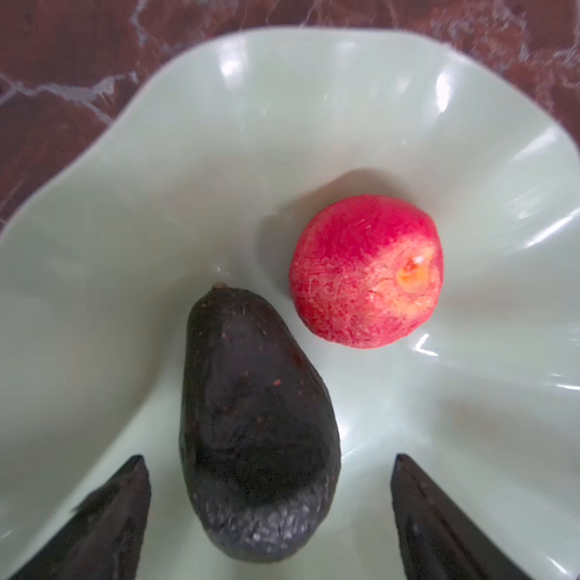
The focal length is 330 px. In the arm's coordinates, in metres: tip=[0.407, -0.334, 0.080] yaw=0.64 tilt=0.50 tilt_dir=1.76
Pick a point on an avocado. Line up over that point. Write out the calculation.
Avocado: at (254, 427)
Going straight down, the gripper lands at: (266, 475)
Offset right in the image: about -0.002 m
Offset up in the image: about 0.012 m
Image right, in the arm's axes = (cos(yaw), sin(yaw)) = (cos(0.64), sin(0.64)) = (0.802, 0.597)
Image up, in the arm's axes = (-sin(yaw), cos(yaw)) = (-0.597, 0.802)
Move = offset right * image right + offset up * image up = -0.002 * (0.802, 0.597) + 0.012 * (-0.597, 0.802) = (-0.009, 0.008) m
Goal = tip + move = (0.407, -0.334) + (-0.009, 0.008) = (0.398, -0.326) m
Distance to move = sqrt((-0.009)^2 + 0.008^2) = 0.012 m
Lined up before the move (within 0.02 m)? 0.012 < 0.02, so yes
